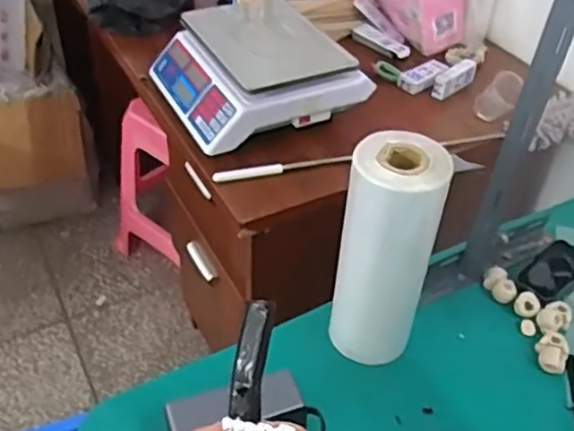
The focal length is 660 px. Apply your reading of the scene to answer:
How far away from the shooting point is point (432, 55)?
4.163 feet

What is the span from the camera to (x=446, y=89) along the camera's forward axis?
116.8cm

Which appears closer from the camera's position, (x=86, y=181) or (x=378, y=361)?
(x=378, y=361)

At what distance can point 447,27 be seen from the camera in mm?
1250

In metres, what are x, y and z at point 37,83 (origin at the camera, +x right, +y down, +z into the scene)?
(-0.643, -0.339, 1.694)

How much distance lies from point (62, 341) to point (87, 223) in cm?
50.0

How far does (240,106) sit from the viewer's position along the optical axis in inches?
38.20

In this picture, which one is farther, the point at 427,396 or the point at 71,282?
the point at 71,282

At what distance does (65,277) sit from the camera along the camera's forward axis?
1.87m

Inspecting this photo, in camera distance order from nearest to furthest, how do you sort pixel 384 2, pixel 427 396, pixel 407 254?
pixel 407 254 → pixel 427 396 → pixel 384 2

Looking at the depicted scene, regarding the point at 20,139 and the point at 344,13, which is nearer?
the point at 344,13

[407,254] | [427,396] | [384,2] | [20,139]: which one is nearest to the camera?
[407,254]

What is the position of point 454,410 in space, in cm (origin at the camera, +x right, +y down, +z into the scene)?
(17.7, 20.6, 69.3)

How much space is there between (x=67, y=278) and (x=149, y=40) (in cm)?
83.8

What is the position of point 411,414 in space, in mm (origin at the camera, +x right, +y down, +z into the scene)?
(131, 209, 690)

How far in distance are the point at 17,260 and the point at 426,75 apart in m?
1.31

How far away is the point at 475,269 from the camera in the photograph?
0.82m

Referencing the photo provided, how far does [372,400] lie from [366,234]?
7.61 inches

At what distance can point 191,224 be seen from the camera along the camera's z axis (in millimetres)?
1265

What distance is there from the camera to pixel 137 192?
180.7cm

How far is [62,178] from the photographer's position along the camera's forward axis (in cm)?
184.4

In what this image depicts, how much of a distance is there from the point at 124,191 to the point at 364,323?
1.22 m

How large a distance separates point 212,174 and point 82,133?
96.0cm
